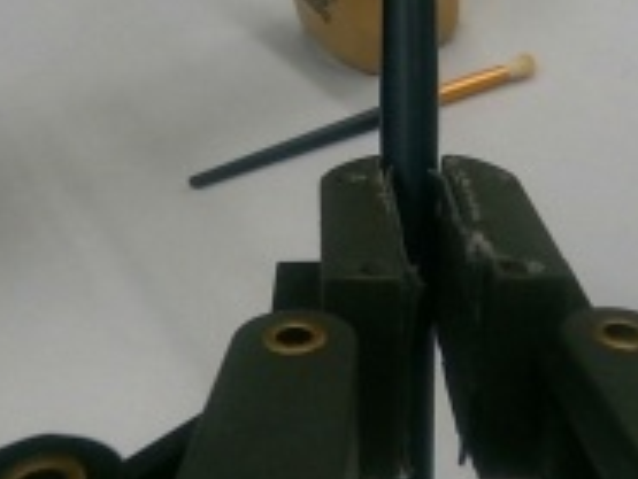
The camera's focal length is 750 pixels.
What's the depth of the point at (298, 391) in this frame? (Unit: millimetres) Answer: 68 mm.
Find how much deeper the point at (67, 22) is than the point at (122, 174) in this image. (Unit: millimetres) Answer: 113 mm.
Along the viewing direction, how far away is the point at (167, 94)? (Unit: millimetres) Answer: 373 mm.
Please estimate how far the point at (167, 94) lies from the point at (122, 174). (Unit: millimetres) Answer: 58 mm.
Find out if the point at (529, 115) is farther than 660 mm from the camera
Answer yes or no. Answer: No.
